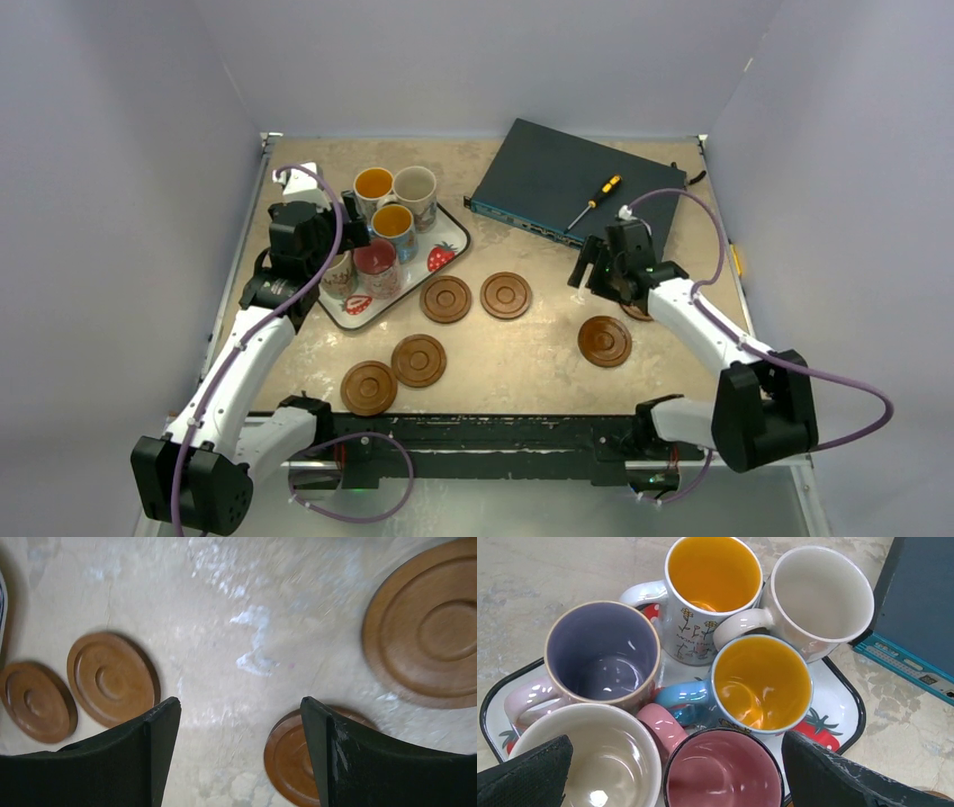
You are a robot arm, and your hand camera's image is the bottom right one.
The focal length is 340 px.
distance camera the purple-lined cup at (601, 654)
Options: 0.985 m | 0.338 m | 0.577 m
0.338 m
how far apart the purple-lined cup at (601, 654) and the strawberry tray at (842, 695)
Options: 0.279 m | 1.140 m | 0.564 m
0.279 m
Along the viewing direction, how far away is the cream cup at (598, 778)?
Options: 0.585 m | 0.316 m
0.316 m
For the log: distance between the pink cup at (722, 790) and the spot at pixel (934, 701)?
Options: 0.477 m | 0.309 m
0.309 m
Find the depth of the strawberry tray at (842, 695).
Options: 0.414 m | 0.231 m
0.414 m
What's the range from the camera to the pink cup at (722, 790)?
Options: 0.471 m | 0.672 m | 0.330 m
0.330 m
How far back from the lens is the spot at pixel (934, 701)?
Options: 1.005 m | 0.452 m | 0.674 m | 1.499 m
0.452 m
How far off is the spot at pixel (679, 678) from the cream cup at (598, 778)?
Options: 0.474 m | 0.254 m | 0.888 m | 0.136 m
0.136 m
